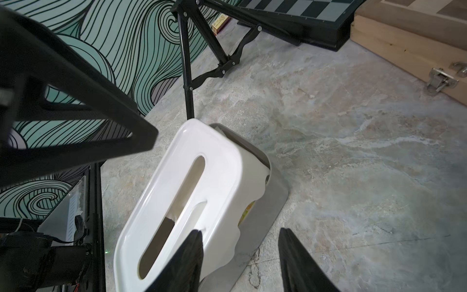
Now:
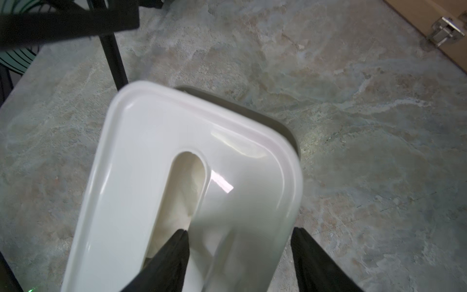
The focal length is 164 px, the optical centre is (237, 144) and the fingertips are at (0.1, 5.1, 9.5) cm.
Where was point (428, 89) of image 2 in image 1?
[434, 128]
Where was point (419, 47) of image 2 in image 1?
[423, 93]
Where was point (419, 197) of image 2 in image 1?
[427, 237]
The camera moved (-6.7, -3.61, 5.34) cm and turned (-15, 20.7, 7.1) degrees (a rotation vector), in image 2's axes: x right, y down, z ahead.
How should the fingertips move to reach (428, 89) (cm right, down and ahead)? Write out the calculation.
Match in image 1: (434, 128)
Lens distortion: small
Without the rotation = (434, 128) rotated by (15, -20.7, -7.1) degrees = (333, 77)
Shift in x = 333 - 428 = -95 px
Pixels from centre = 333 - 237 = 96 px
Depth = (focal length × move right - pixels from centre × move ahead) / shift = (164 × (-6.7) - 96 × 5.34) / (-95) = (-1098.8 - 512.64) / (-95) = -1611.44 / (-95) = 17.0 cm
Right of the camera ≈ 19.8 cm
Down from the camera ≈ -5.3 cm
From the fingertips = (right, down, depth) - fingertips = (19.8, -5.3, 17.0) - (0.1, 5.1, 9.5) = (19.7, -10.4, 7.5) cm
Would closing now pinch that exact spot? no
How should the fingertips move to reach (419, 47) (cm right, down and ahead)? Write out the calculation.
Match in image 1: (423, 93)
Lens distortion: small
Without the rotation = (423, 93) rotated by (15, -20.7, -7.1) degrees = (328, 46)
Shift in x = 328 - 419 = -91 px
Pixels from centre = 328 - 237 = 91 px
Depth = (focal length × move right - pixels from centre × move ahead) / shift = (164 × (-6.7) - 91 × 5.34) / (-91) = (-1098.8 - 485.94) / (-91) = -1584.74 / (-91) = 17.4 cm
Right of the camera ≈ 19.5 cm
Down from the camera ≈ -9.6 cm
From the fingertips = (right, down, depth) - fingertips = (19.5, -9.6, 17.4) - (0.1, 5.1, 9.5) = (19.4, -14.7, 7.9) cm
Would closing now pinch that exact spot? no
